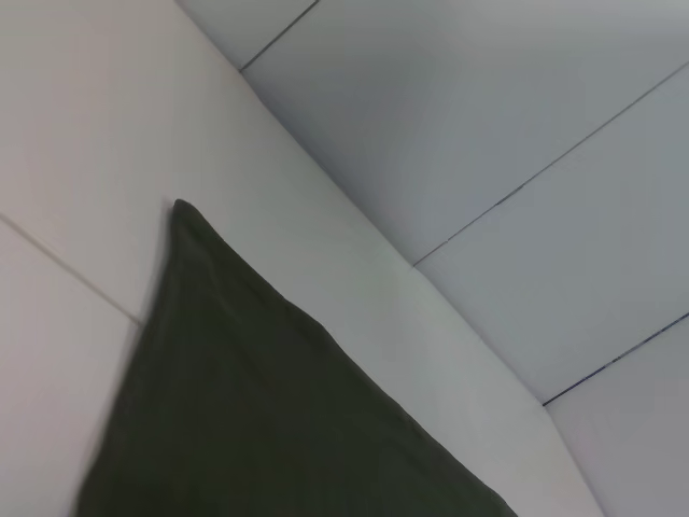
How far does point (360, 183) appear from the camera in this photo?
905mm

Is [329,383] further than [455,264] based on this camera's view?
No

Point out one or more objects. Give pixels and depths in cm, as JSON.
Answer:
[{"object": "shirt", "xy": [248, 410], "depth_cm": 32.0}]

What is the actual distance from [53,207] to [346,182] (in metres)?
0.622

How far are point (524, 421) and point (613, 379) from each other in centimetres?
24.4

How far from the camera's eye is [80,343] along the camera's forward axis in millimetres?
259

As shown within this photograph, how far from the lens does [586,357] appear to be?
3.481 feet

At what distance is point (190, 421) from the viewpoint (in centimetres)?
27.9

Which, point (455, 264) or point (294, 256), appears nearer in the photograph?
point (294, 256)

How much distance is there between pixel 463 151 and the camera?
0.891 meters

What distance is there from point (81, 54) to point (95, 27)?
6.8 cm

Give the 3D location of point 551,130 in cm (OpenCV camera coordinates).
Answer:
(28.8, -17.6, 88.5)

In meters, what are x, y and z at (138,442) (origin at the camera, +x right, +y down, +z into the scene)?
(-0.074, 0.067, 0.247)

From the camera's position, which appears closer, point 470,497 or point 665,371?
point 470,497

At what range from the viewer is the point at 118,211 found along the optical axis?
34.9cm

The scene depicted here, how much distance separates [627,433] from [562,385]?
128 mm

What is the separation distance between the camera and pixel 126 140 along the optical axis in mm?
415

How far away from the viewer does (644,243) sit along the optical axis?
97.2cm
